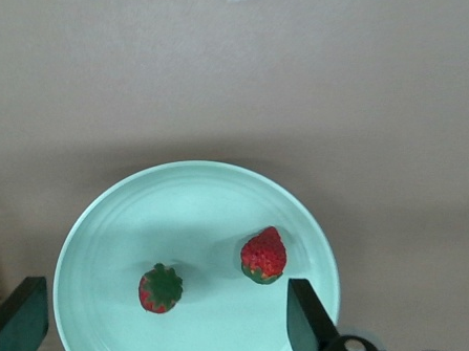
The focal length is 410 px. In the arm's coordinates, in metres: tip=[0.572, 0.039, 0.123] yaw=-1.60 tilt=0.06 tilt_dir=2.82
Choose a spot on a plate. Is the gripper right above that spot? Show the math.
Plate: at (187, 215)
Where the gripper would land: (182, 195)
Gap right in the image ≈ 0.002 m
Gap up in the image ≈ -0.016 m
Image right, in the arm's axes = (cos(yaw), sin(yaw)) = (cos(-1.60), sin(-1.60)) = (-0.029, -1.000)
Image up, in the arm's axes = (-sin(yaw), cos(yaw)) = (1.000, -0.029)
Move = gap right × image right + gap up × image up = 0.002 × (-0.029, -1.000) + (-0.016) × (1.000, -0.029) = (-0.016, -0.002) m
Target = tip + move = (0.572, 0.039) + (-0.016, -0.002) = (0.556, 0.037) m
Length of the move = √((-0.016)² + (-0.002)²) = 0.016 m
Lined up (within 0.02 m)? 0.016 < 0.02, so yes
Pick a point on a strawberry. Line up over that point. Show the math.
Strawberry: at (264, 254)
Where the gripper would land: (182, 195)
Gap right in the image ≈ 0.055 m
Gap up in the image ≈ -0.036 m
Image right, in the arm's axes = (cos(yaw), sin(yaw)) = (cos(-1.60), sin(-1.60)) = (-0.029, -1.000)
Image up, in the arm's axes = (-sin(yaw), cos(yaw)) = (1.000, -0.029)
Move = gap right × image right + gap up × image up = 0.055 × (-0.029, -1.000) + (-0.036) × (1.000, -0.029) = (-0.038, -0.054) m
Target = tip + move = (0.572, 0.039) + (-0.038, -0.054) = (0.534, -0.015) m
Length of the move = √((-0.038)² + (-0.054)²) = 0.066 m
Lined up already (within 0.02 m)? 0.066 ≥ 0.02, so no
